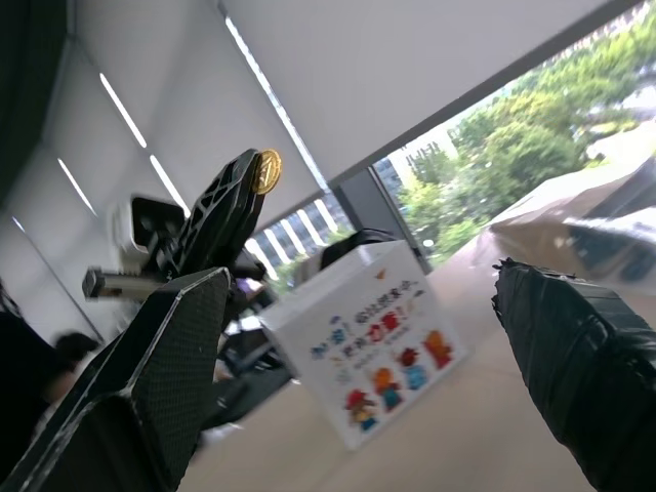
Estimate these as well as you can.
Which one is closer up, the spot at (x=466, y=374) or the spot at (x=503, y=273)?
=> the spot at (x=503, y=273)
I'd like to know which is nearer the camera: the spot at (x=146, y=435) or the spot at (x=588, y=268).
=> the spot at (x=146, y=435)
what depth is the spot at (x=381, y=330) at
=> 0.377 meters
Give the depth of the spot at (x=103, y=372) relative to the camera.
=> 0.060 meters
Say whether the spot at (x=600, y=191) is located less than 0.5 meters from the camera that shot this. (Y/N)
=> Y
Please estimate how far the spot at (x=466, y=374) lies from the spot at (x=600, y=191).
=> 0.215 meters
